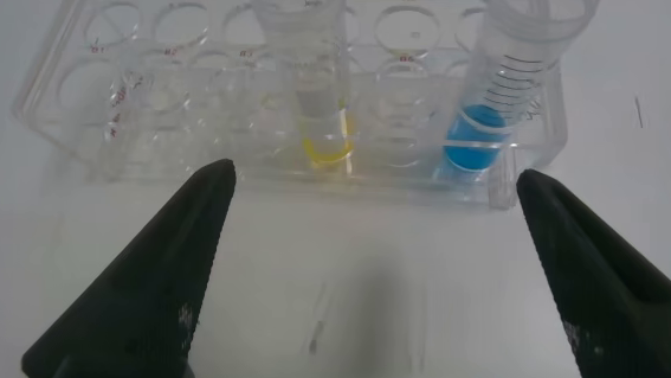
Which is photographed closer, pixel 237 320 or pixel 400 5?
pixel 237 320

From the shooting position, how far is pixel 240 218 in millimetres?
220

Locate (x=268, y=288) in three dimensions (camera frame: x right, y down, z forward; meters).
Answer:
(-0.035, 0.052, 0.203)

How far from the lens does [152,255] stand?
82 mm

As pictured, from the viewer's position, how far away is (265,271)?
20.7 centimetres

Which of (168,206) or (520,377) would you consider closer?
(168,206)

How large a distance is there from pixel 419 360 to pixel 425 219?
0.236 feet

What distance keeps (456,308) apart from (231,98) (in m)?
0.176

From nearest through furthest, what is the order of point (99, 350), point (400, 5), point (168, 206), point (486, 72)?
point (99, 350)
point (168, 206)
point (486, 72)
point (400, 5)

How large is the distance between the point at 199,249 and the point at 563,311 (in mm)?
90

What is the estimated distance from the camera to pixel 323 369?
18.5 cm

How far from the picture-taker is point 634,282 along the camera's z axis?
0.075 m

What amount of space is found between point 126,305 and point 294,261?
0.137m

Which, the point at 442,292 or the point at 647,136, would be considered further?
the point at 647,136

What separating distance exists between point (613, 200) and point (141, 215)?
0.878 ft

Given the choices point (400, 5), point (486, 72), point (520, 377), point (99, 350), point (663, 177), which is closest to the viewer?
point (99, 350)

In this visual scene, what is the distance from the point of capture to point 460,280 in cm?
19.6

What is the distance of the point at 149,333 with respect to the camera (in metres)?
0.073

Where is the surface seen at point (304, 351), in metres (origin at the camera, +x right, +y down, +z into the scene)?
(-0.015, 0.080, 0.189)

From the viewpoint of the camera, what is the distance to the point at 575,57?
9.72 inches

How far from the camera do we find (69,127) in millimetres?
256

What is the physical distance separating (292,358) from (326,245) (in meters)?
0.059

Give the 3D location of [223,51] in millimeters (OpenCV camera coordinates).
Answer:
(-70, -86, 243)
